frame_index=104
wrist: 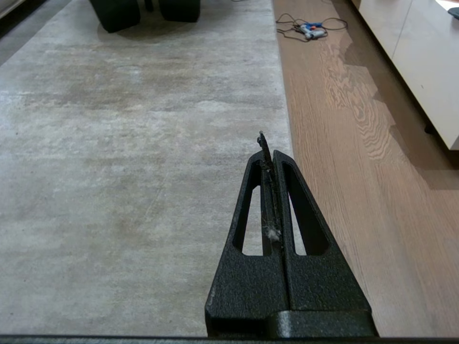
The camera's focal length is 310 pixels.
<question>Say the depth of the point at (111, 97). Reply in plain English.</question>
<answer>The camera sees the point at (111, 97) at a depth of 1.39 m.</answer>
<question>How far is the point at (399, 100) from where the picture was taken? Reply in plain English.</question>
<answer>The image puts the point at (399, 100) at a depth of 1.30 m.</answer>
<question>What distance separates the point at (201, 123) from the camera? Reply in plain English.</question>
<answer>In this image, the depth of the point at (201, 123) is roughly 1.24 m.</answer>
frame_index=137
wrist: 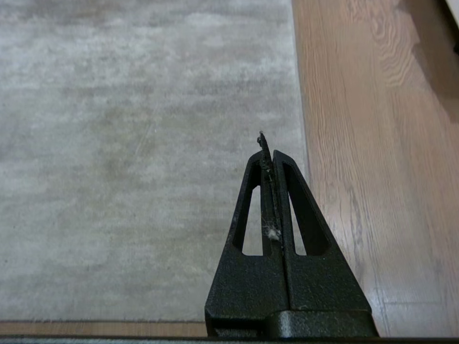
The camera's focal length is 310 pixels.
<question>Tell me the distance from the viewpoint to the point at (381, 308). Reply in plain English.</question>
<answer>The depth of the point at (381, 308) is 0.65 m.</answer>
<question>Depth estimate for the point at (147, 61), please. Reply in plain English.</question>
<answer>The point at (147, 61) appears at a camera distance of 1.03 m.</answer>
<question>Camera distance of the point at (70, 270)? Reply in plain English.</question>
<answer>The point at (70, 270) is at a depth of 0.75 m.</answer>
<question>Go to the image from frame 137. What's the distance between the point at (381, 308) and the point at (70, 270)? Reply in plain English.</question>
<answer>The distance from the point at (381, 308) to the point at (70, 270) is 0.72 m.</answer>
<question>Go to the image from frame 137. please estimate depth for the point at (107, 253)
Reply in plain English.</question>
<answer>Along the camera's viewing axis, the point at (107, 253) is 0.75 m out.</answer>
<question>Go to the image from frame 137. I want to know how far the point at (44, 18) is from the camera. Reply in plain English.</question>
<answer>The estimated depth of the point at (44, 18) from the camera is 1.16 m.</answer>
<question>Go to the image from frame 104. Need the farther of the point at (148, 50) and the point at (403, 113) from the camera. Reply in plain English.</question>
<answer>Measured from the camera, the farther of the point at (148, 50) and the point at (403, 113) is the point at (148, 50).</answer>
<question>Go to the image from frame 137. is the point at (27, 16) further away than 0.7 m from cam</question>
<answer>Yep.</answer>
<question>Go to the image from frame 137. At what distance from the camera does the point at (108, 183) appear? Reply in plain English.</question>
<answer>From the look of it, the point at (108, 183) is 0.84 m from the camera.</answer>
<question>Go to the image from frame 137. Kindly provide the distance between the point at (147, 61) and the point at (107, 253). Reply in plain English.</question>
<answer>The real-world distance between the point at (147, 61) and the point at (107, 253) is approximately 0.62 m.</answer>
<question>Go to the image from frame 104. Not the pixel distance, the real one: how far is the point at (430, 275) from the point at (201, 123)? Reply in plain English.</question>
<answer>The 3D distance between the point at (430, 275) and the point at (201, 123) comes to 0.91 m.</answer>
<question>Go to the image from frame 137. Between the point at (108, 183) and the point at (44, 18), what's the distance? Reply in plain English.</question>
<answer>As the crow flies, the point at (108, 183) to the point at (44, 18) is 0.76 m.</answer>
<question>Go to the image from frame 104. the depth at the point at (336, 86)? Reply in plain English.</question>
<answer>The distance from the camera to the point at (336, 86) is 1.39 m.</answer>
